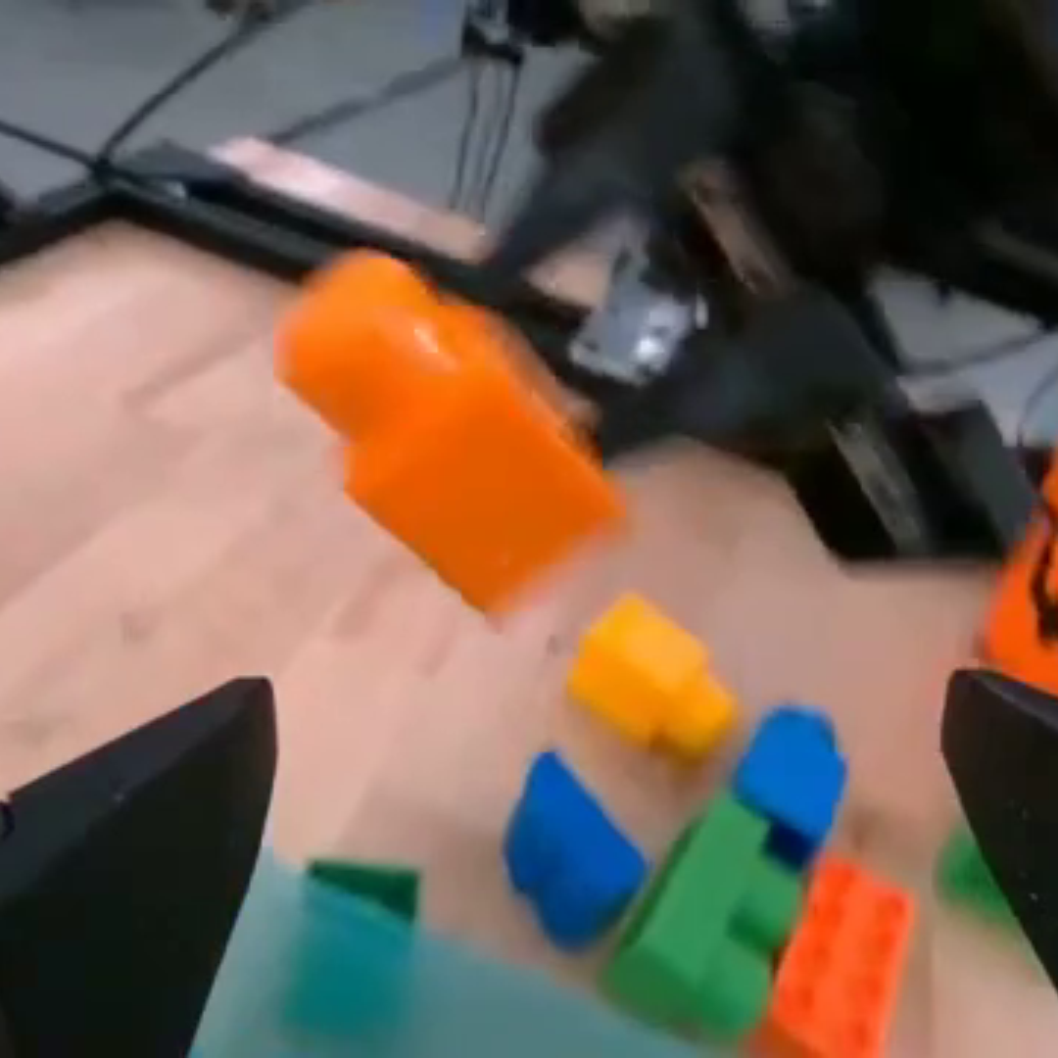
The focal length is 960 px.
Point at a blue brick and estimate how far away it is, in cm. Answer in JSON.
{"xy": [577, 865], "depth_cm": 26.4}
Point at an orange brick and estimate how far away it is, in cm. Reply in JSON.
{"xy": [844, 956], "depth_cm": 27.3}
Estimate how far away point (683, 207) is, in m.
0.208
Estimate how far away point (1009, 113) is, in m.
0.169
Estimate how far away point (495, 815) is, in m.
0.307
